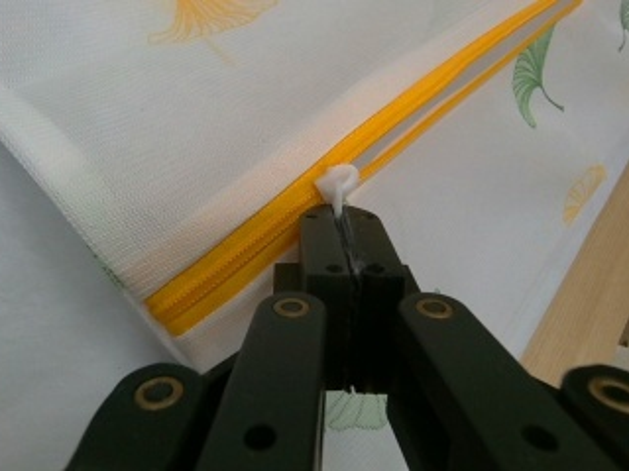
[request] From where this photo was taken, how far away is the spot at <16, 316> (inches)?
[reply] 4.0 in
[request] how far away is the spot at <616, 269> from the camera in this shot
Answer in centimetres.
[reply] 26.2 cm
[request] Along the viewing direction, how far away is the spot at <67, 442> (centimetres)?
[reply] 10.3 cm
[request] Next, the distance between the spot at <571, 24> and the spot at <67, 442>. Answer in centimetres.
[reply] 30.8 cm
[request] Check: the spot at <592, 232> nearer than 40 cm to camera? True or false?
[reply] true
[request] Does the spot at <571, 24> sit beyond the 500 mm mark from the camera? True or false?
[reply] false
